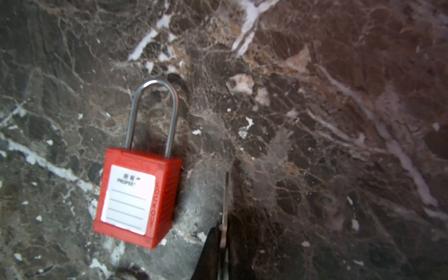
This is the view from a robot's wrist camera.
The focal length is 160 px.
> In top-left-origin pixel coordinates, is the y of the red short-shackled padlock minus the y of the steel shackle positive or negative?
positive
> After flipping this image so top swaps with bottom, is the red short-shackled padlock on the left or right?
left
> If paint floods the photo upward from the bottom, does the red short-shackled padlock stay clear of it longer than the steel shackle?
no
> If I tell the robot to shift its gripper rightward in the camera frame, will that help it reach the red short-shackled padlock?
no
